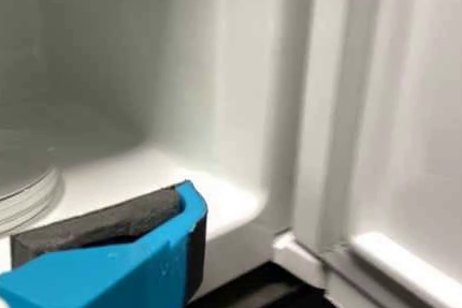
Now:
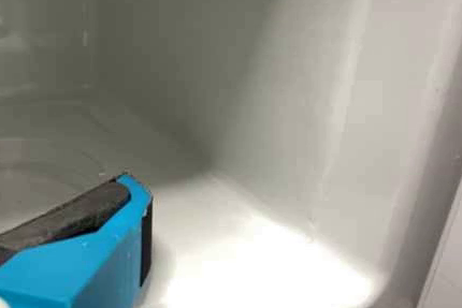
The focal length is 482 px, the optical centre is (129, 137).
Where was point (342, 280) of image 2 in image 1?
[238, 202]
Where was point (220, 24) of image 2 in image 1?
[137, 23]
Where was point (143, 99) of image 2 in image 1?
[88, 93]
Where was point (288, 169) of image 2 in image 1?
[196, 127]
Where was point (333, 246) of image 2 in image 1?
[231, 179]
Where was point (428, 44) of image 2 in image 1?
[262, 21]
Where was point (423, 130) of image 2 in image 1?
[269, 80]
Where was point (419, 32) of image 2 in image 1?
[256, 13]
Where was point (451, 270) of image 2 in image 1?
[306, 180]
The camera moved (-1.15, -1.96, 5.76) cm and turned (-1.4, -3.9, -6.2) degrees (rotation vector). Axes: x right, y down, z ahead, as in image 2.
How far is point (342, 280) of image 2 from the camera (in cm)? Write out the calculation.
In image 1: (238, 202)
Lens distortion: small
With the camera's turn undone = (238, 202) rotated by (1.4, 3.9, 6.2) degrees = (265, 204)
Parallax in x = 265 - 342 = -77 px
Pixels from centre = 265 - 129 = 136 px
Depth = (focal length * move right - pixels from centre * move ahead) / parallax = (482 * (-1.15) - 136 * 5.76) / (-77) = (-554.3 - 783.36) / (-77) = -1337.66 / (-77) = 17.4 cm
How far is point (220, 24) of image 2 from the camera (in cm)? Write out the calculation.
In image 1: (137, 23)
Lens distortion: small
With the camera's turn undone = (137, 23) rotated by (1.4, 3.9, 6.2) degrees = (183, 13)
Parallax in x = 183 - 220 = -37 px
Pixels from centre = 183 - 129 = 54 px
Depth = (focal length * move right - pixels from centre * move ahead) / parallax = (482 * (-1.15) - 54 * 5.76) / (-37) = (-554.3 - 311.04) / (-37) = -865.34 / (-37) = 23.4 cm
